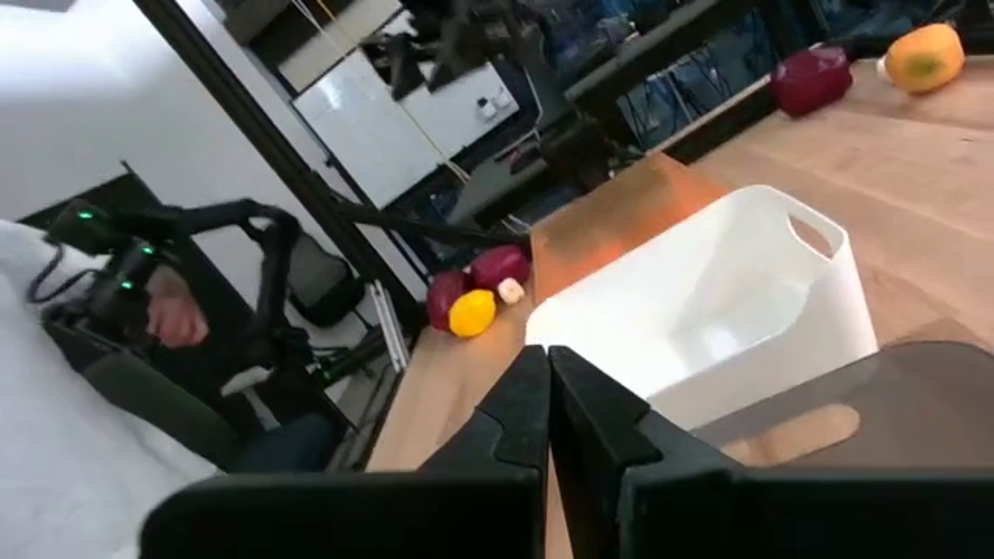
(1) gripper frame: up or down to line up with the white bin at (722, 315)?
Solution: down
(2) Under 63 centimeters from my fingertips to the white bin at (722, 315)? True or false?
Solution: true
